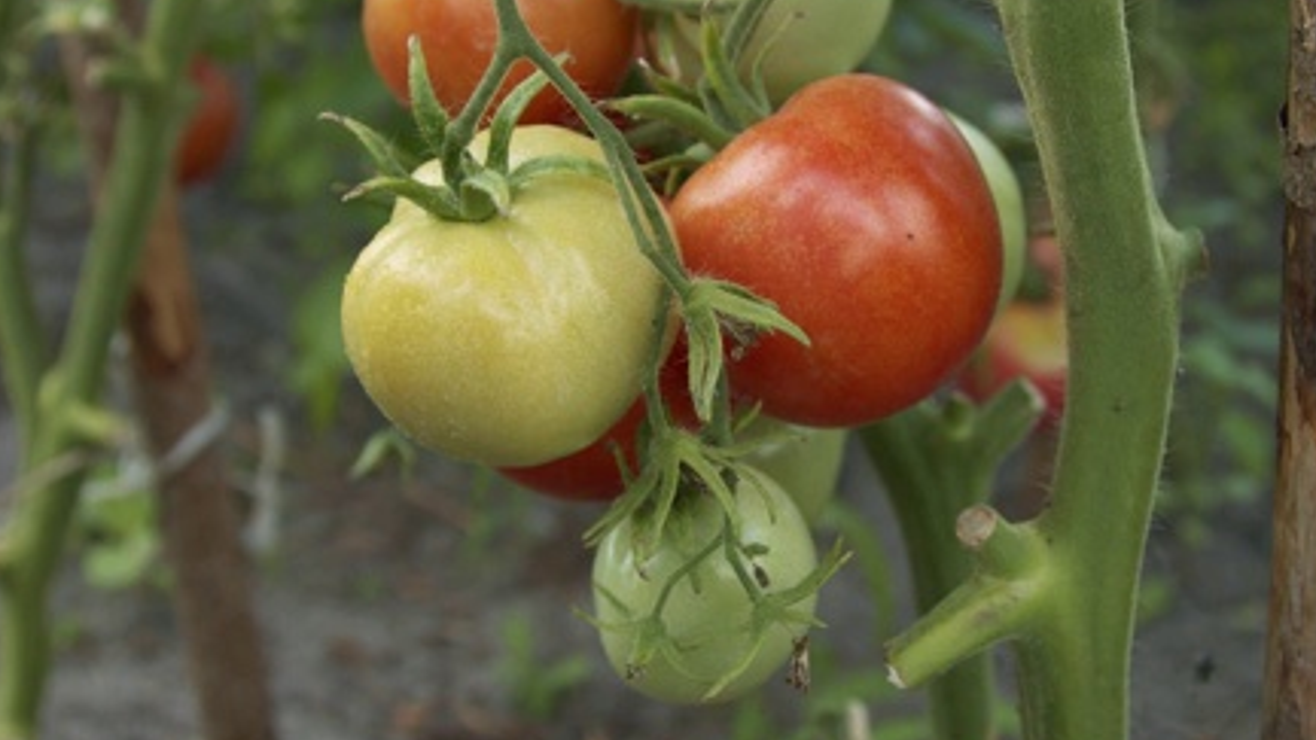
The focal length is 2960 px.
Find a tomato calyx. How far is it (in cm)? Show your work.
Position in the image: (455, 156)
Edge pixels: (324, 117), (604, 169)
Apparent size = sqrt((604 - 324)**2 + (169 - 117)**2) = 285 px
True size ~ 5.4 cm
Distance = focal length * true size / apparent size = 2960 * 5.4 / 285 = 56.1 cm
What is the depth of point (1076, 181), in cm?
57.4
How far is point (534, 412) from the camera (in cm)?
55.6
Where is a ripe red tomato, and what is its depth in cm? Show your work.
Position in the image: (848, 248)
Edge pixels: (830, 77), (869, 418)
Apparent size = sqrt((869 - 830)**2 + (418 - 77)**2) = 343 px
True size ~ 6.8 cm
Distance = focal length * true size / apparent size = 2960 * 6.8 / 343 = 58.7 cm
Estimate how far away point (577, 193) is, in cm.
56.9
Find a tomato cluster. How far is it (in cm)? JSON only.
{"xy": [732, 217], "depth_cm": 58.2}
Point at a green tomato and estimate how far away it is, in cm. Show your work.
Position in the image: (507, 315)
Edge pixels: (379, 406), (629, 226)
Apparent size = sqrt((629 - 379)**2 + (406 - 226)**2) = 308 px
True size ~ 5.8 cm
Distance = focal length * true size / apparent size = 2960 * 5.8 / 308 = 55.7 cm
